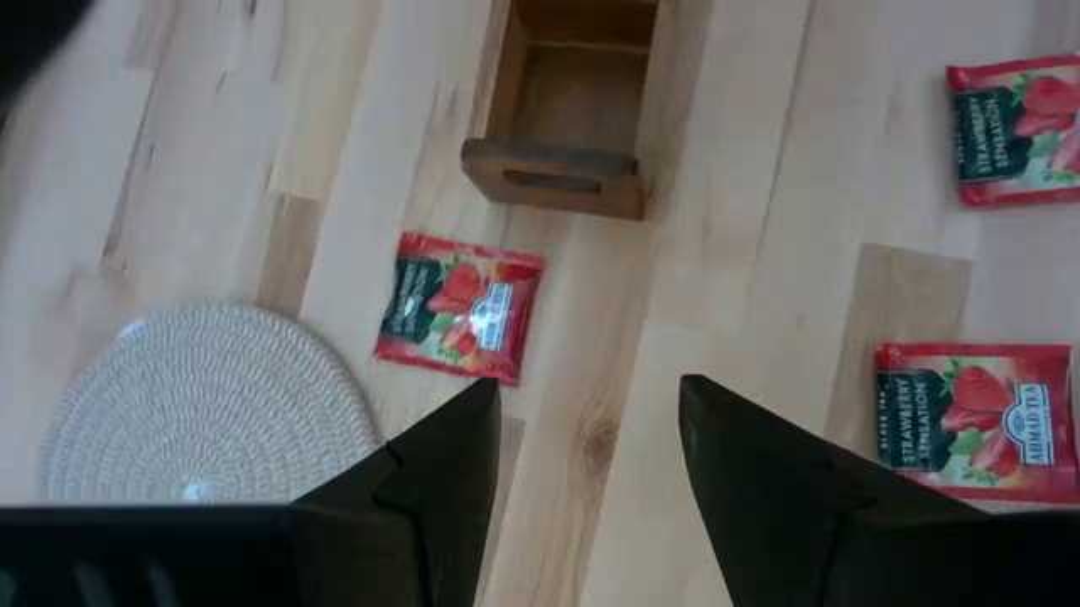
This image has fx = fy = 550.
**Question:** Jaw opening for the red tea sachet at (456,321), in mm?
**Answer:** 70 mm

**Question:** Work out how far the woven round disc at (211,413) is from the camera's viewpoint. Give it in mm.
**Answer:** 280 mm

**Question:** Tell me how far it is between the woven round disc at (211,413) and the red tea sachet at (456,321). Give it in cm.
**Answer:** 13.8 cm

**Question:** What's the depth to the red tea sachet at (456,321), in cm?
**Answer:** 26.8 cm

